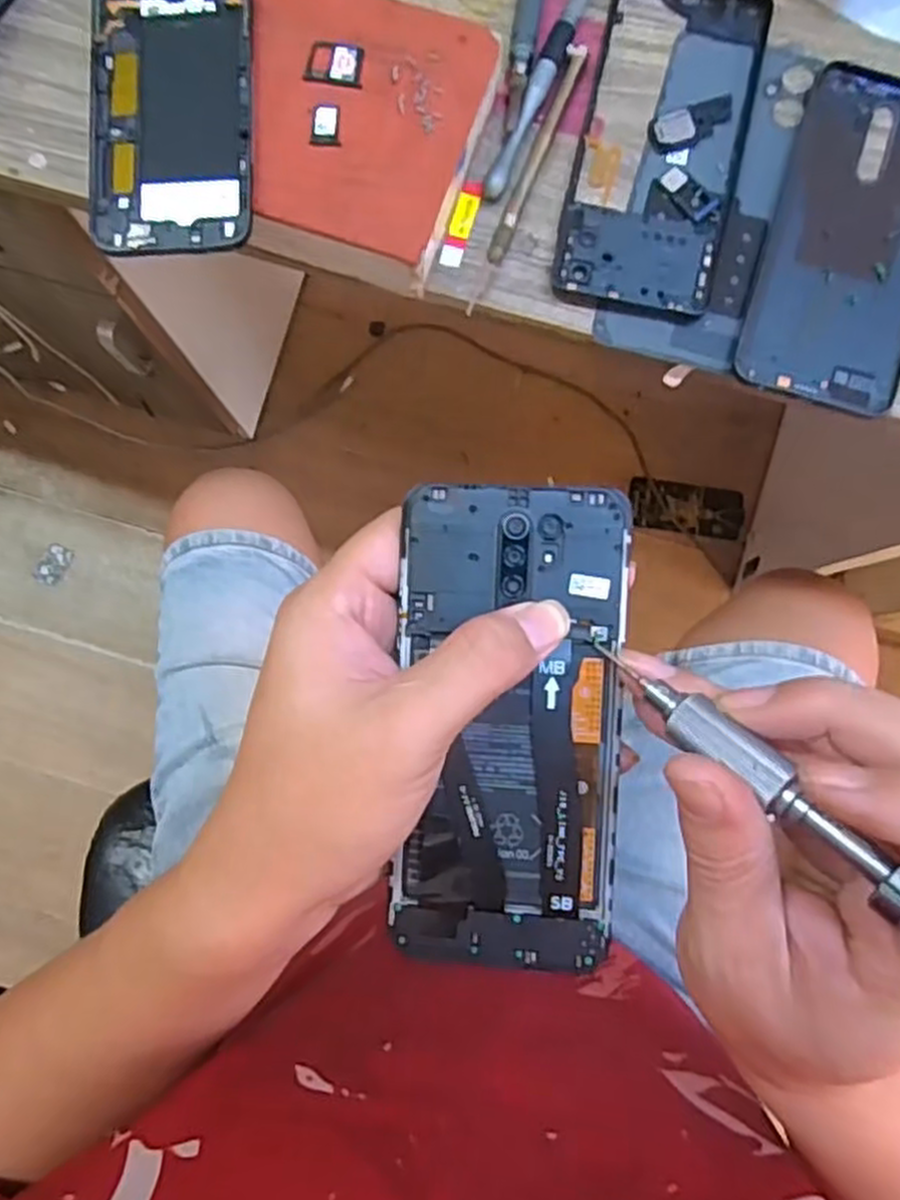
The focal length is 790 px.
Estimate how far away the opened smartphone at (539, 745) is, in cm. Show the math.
Opposite edges: (518, 486), (493, 967)
True span parallel to the image plane: about 15.8 cm
Span in pixels = sqrt((518 - 493)^2 + (967 - 486)^2) = 482 px
Depth = focal length * true span / span in pixels = 790 * 15.8 / 482 = 25.9 cm
